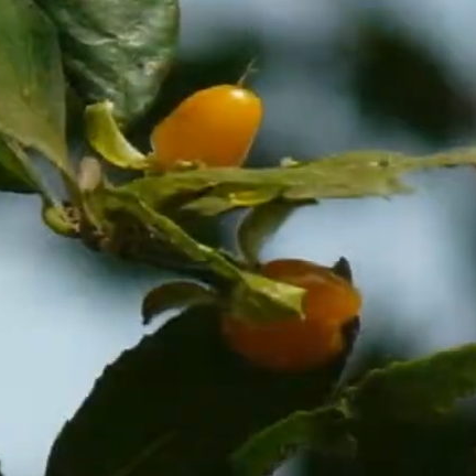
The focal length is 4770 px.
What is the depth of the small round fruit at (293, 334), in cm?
68.3
